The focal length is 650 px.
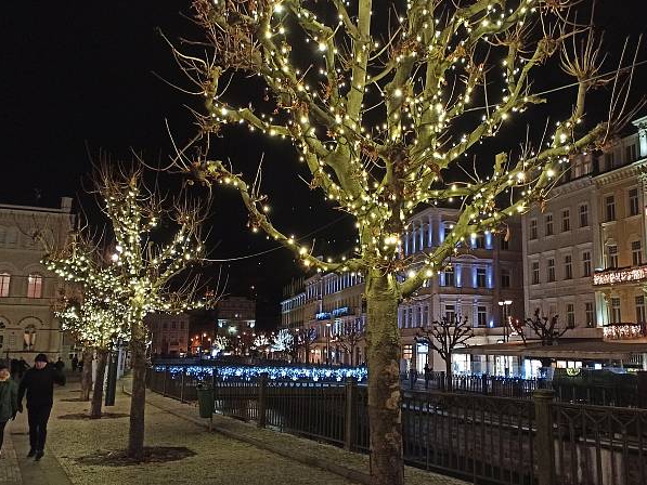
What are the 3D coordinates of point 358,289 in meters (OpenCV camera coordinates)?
(4.23, 5.72, 78.45)

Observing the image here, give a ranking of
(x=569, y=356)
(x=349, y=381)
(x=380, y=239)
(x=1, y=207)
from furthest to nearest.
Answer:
(x=1, y=207) → (x=569, y=356) → (x=349, y=381) → (x=380, y=239)

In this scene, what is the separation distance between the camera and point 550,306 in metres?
43.7

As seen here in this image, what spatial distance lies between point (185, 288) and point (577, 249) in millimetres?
27497

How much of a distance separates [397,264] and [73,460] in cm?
848

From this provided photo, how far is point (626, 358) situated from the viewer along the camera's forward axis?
32371 mm

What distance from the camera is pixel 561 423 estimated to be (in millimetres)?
8003

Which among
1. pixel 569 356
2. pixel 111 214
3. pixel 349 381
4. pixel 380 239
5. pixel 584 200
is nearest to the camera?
pixel 380 239

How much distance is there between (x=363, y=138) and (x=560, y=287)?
3945 cm

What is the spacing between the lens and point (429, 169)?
24.1 feet

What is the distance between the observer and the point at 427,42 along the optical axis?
7175mm

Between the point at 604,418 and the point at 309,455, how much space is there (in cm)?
612

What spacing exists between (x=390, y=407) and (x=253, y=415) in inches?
583

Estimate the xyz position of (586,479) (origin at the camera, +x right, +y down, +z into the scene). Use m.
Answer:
(3.26, 2.94, 7.86)

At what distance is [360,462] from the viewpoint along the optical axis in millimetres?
11193

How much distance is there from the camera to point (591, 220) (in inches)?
1596

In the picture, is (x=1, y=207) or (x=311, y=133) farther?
(x=1, y=207)

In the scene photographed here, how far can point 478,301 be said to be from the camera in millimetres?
57476

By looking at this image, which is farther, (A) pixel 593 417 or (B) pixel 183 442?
(B) pixel 183 442

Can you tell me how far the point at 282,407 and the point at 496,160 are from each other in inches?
437

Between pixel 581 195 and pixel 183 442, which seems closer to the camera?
pixel 183 442

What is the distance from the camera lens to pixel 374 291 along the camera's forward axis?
7.00 meters

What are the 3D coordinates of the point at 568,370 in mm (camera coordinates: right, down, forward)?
(9753, 5116, 25289)
